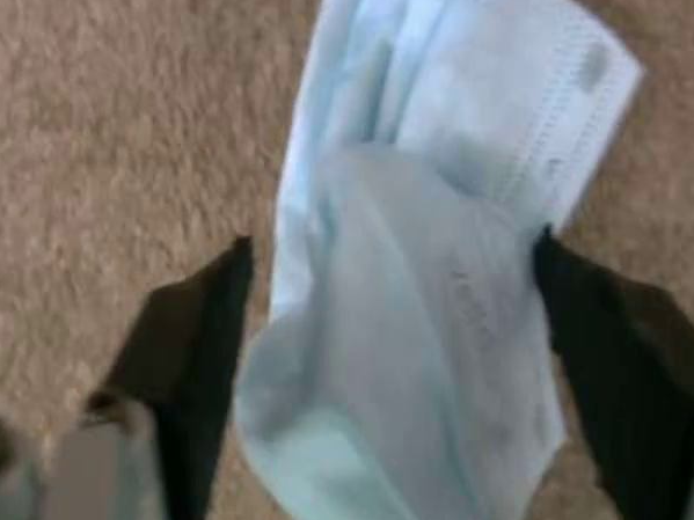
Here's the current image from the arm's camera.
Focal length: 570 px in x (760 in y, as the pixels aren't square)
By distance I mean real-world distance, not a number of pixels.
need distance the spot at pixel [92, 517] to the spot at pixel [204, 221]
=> 10.3 centimetres
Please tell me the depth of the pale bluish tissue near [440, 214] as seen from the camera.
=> 11.9 centimetres
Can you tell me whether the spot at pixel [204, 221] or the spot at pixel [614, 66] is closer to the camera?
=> the spot at pixel [614, 66]
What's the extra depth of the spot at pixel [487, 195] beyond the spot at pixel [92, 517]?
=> 6.1 centimetres
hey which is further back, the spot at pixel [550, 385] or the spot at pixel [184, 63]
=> the spot at pixel [184, 63]
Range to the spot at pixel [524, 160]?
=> 12.2 centimetres
